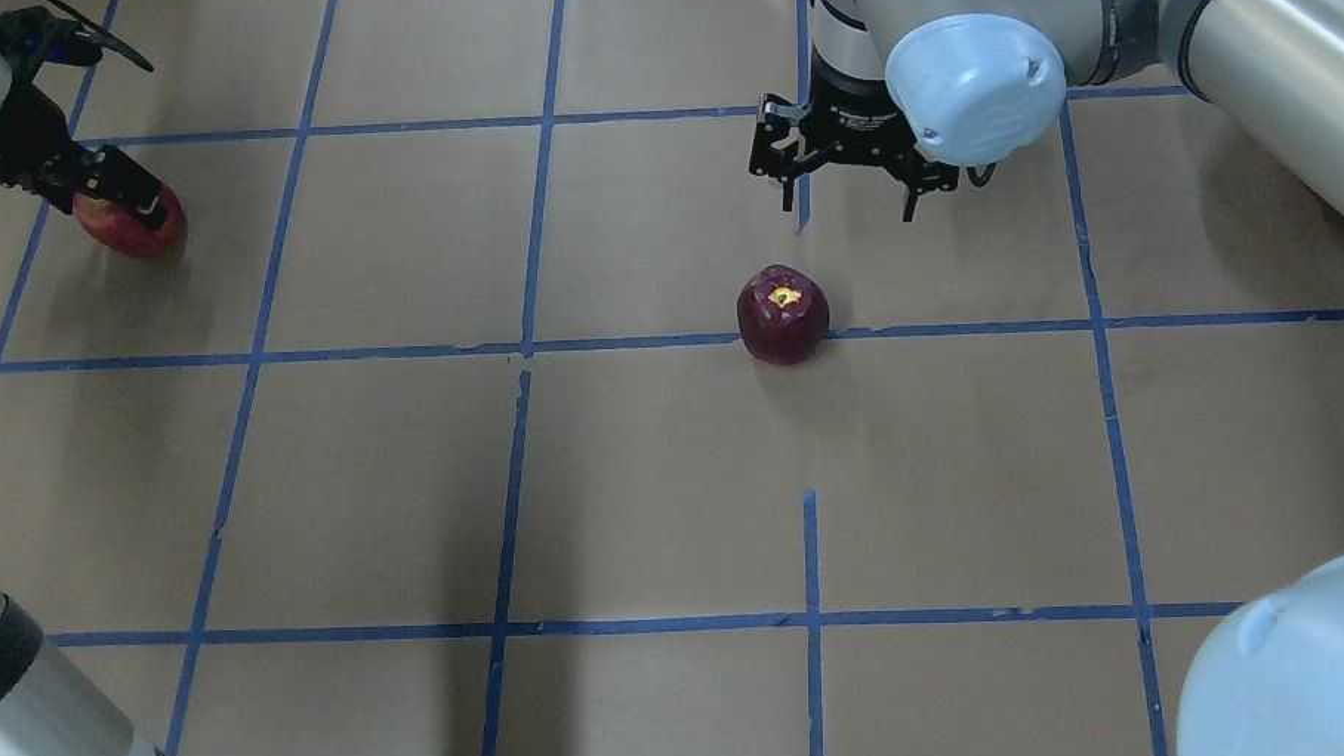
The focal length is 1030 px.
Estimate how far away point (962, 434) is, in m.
0.839
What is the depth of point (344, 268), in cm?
94.1
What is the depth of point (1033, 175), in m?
0.940
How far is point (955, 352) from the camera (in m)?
0.870
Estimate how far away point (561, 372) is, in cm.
88.3
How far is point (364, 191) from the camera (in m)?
0.975
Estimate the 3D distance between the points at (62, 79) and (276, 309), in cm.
38.4
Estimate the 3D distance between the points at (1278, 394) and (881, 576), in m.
0.355
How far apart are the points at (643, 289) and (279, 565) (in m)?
0.370
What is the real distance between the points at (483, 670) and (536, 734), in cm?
6.4
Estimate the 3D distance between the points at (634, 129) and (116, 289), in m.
0.493
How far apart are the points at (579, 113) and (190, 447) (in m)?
0.452
